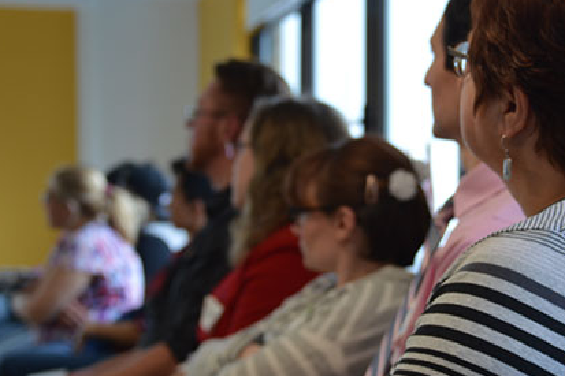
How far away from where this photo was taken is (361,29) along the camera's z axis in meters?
4.74

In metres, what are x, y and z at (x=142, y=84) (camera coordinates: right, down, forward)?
(-1.13, -0.85, 7.62)

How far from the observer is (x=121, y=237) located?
4500 mm

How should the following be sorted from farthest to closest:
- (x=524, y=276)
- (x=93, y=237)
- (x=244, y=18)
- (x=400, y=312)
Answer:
(x=244, y=18) → (x=93, y=237) → (x=400, y=312) → (x=524, y=276)

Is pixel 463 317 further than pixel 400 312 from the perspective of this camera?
No

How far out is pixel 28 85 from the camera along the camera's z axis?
29.6 ft

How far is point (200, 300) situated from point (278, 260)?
1.65 feet

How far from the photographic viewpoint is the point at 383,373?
139 cm

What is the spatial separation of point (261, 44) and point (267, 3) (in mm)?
698

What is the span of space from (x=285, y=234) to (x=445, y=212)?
0.81 meters

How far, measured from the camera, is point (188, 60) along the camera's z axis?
25.3 ft

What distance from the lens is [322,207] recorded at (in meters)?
1.93

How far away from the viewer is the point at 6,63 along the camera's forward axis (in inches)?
356

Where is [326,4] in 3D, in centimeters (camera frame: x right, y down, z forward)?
(25, -106, 535)

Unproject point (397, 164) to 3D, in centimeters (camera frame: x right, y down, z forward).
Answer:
(24, -5, 190)

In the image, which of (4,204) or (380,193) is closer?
(380,193)

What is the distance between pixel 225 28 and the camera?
701 centimetres

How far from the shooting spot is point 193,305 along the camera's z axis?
2.70m

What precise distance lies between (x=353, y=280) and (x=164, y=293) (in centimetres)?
137

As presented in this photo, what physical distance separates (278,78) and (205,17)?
180 inches

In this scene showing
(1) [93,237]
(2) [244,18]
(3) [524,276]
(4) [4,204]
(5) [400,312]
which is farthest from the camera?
(4) [4,204]

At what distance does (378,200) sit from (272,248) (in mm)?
463

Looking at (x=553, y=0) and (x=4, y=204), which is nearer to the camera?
(x=553, y=0)
